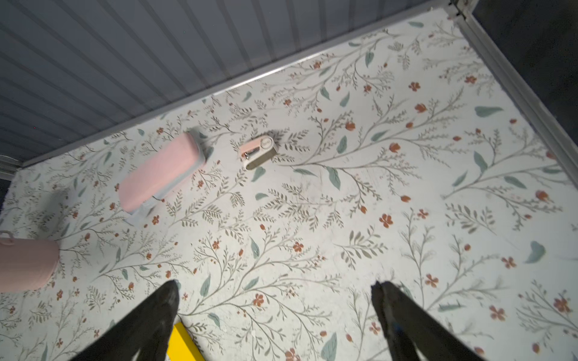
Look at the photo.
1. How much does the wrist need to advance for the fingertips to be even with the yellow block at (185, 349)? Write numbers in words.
Nine centimetres
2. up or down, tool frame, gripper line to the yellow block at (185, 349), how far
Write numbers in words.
Down twenty-four centimetres
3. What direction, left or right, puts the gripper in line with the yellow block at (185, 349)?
Left
